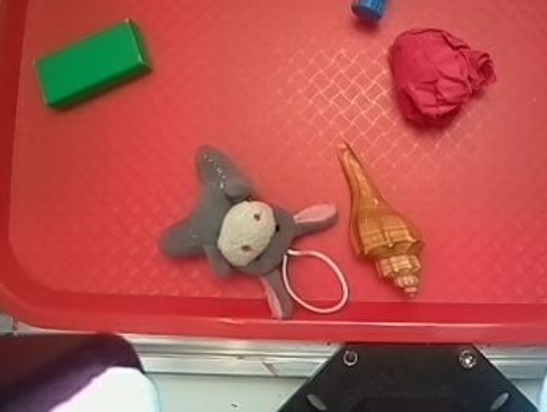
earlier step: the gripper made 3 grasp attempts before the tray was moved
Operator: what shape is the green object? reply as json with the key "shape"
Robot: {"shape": "rectangular block"}
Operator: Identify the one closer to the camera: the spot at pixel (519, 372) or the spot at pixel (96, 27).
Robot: the spot at pixel (519, 372)
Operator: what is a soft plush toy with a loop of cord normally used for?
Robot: it's usually hung on a bag or keys as a decoration, or played with.
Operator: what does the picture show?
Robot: a red tray holding a few small objects, including a grey plush toy, a spiral seashell, a green block and a crumpled red ball.
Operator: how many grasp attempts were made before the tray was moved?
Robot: 3 attempts
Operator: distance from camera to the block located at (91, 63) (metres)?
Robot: 0.307 metres
